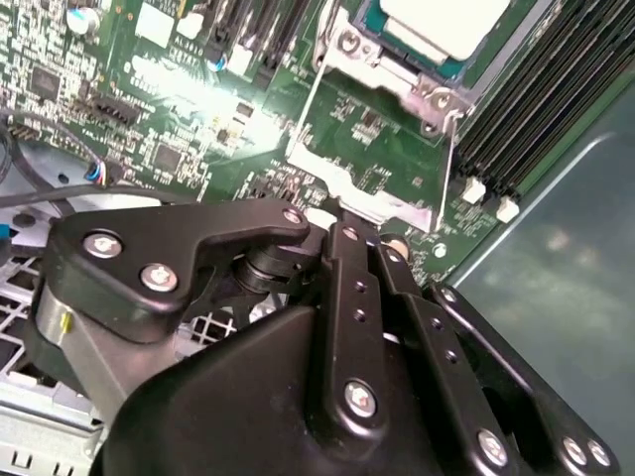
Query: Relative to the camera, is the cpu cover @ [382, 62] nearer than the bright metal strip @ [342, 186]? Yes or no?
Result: yes
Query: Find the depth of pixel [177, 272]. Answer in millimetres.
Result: 74mm
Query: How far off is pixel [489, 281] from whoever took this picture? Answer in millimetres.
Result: 198mm
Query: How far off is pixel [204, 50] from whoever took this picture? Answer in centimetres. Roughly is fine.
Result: 15cm
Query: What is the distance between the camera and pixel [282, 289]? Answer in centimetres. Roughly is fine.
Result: 11cm
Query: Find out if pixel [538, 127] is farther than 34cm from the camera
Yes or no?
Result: no
